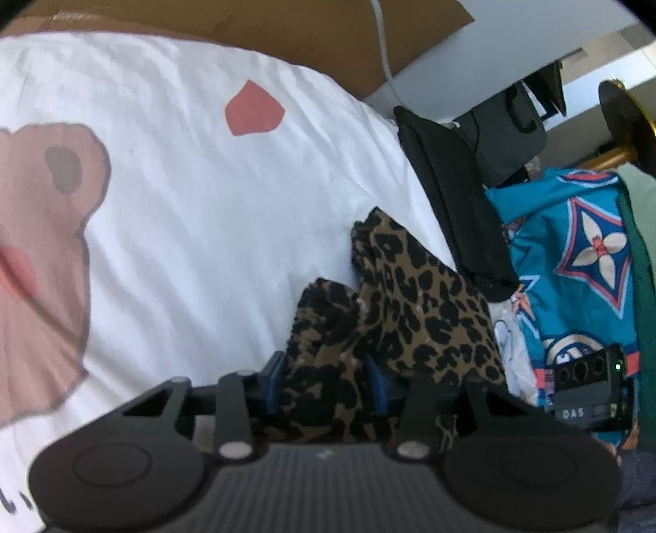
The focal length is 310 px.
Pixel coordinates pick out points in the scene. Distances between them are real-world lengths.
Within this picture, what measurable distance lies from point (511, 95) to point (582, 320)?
0.61 m

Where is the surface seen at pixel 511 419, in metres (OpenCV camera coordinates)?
(0.048, 0.035, 0.062)

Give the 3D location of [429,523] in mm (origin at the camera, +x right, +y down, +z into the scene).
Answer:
(17, 40, 37)

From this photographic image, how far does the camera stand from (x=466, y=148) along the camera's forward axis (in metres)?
0.49

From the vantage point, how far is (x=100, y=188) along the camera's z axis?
0.12m

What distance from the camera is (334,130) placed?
275 millimetres

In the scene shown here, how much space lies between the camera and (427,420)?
6.9 cm

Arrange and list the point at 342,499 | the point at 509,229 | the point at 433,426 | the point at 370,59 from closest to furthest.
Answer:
the point at 342,499 → the point at 433,426 → the point at 370,59 → the point at 509,229

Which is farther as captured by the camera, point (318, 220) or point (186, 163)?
point (318, 220)

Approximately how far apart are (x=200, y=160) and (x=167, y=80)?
89mm

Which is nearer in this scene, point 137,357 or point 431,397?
point 431,397

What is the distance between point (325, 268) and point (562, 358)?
556mm

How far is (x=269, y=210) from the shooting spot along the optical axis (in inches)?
7.80

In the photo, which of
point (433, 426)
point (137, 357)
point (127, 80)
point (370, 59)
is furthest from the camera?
point (370, 59)

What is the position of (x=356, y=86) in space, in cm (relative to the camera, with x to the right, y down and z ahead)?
(4.1, -27.9, 35.2)

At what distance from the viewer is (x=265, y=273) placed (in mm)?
181

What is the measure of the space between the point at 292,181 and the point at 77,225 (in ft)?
0.51

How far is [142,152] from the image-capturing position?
5.74 inches

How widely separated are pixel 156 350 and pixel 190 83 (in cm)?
20.6

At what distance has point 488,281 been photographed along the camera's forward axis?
35.5cm

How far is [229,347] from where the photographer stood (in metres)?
0.15

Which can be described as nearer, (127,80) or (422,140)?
(127,80)

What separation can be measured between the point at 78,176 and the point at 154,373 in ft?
0.38
